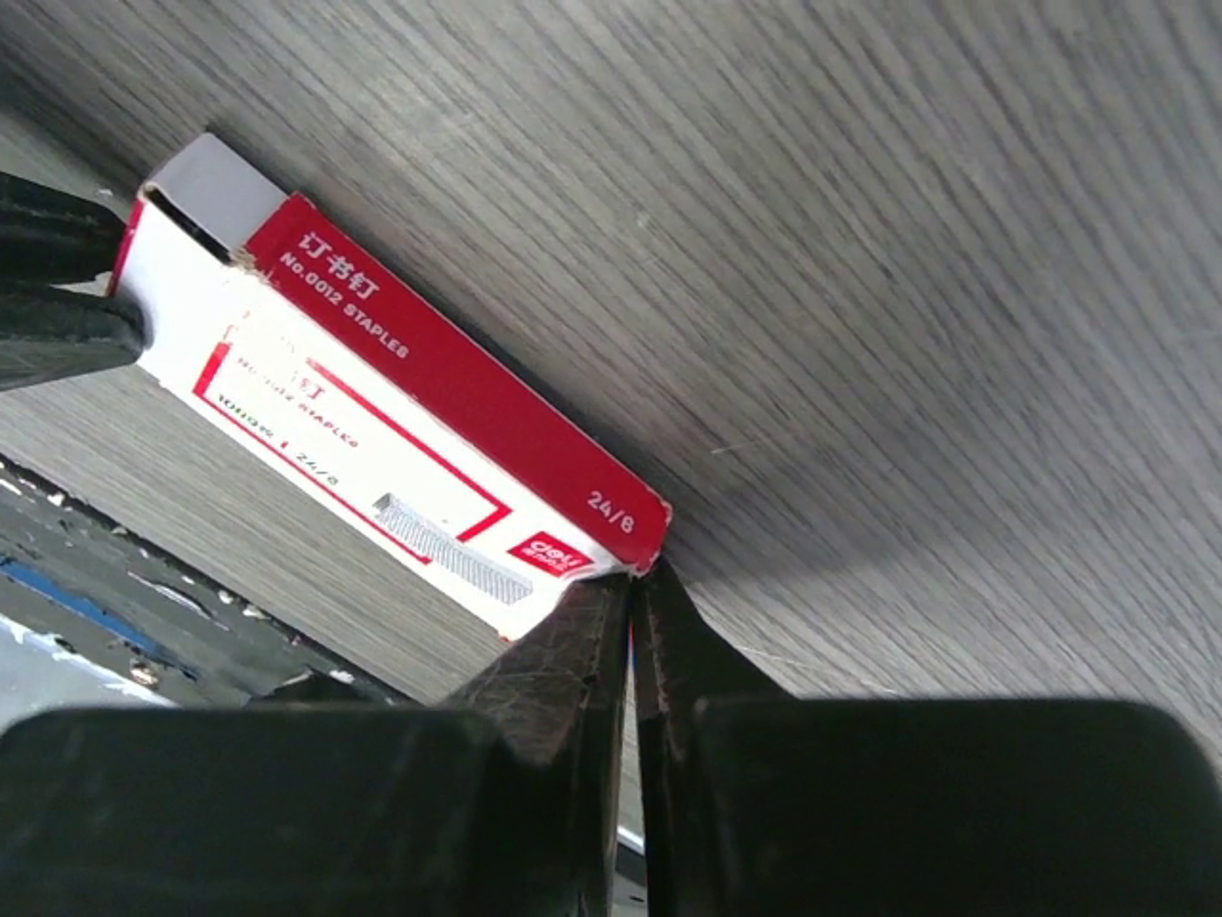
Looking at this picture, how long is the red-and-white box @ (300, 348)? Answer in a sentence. The true length of the red-and-white box @ (300, 348), not its pixel size, is 7.3 cm.
